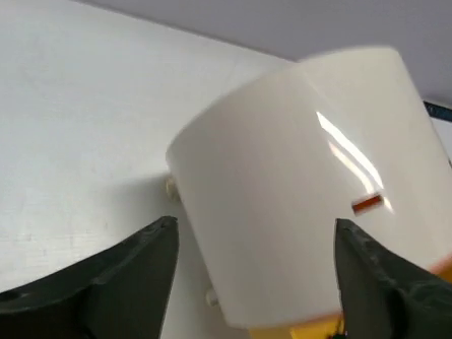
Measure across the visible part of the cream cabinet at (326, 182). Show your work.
Physical size: about 21.6 cm
Edge pixels: (196, 239), (438, 135)
Apparent size = sqrt((438 - 196)^2 + (239 - 135)^2) = 263 px
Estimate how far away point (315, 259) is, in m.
0.260
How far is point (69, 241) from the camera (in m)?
0.380
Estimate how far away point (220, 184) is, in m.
0.293
